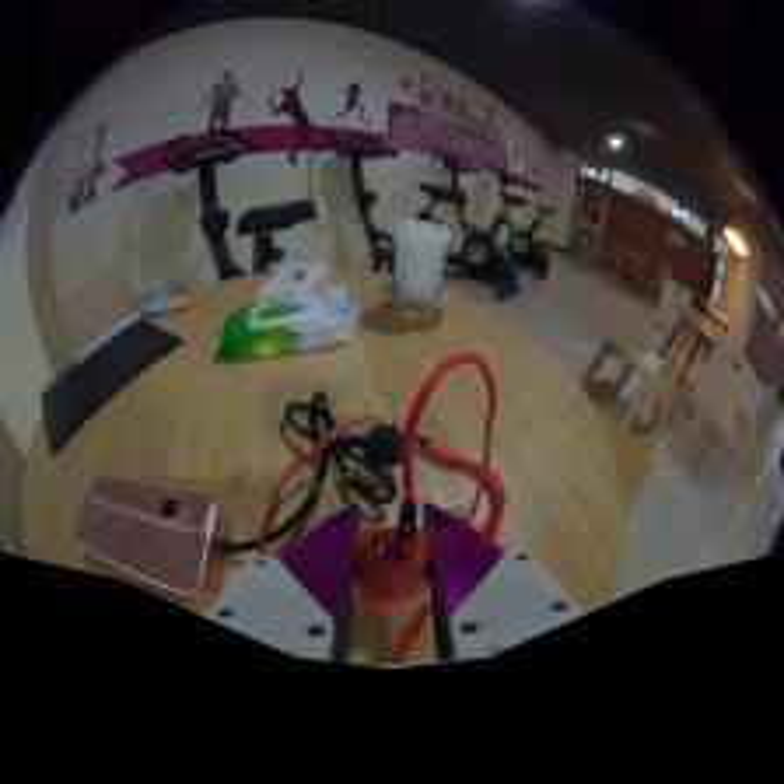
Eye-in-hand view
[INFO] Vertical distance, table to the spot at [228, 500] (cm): 0
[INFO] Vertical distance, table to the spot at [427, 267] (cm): 9
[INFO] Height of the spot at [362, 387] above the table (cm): 0
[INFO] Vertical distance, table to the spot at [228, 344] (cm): 2
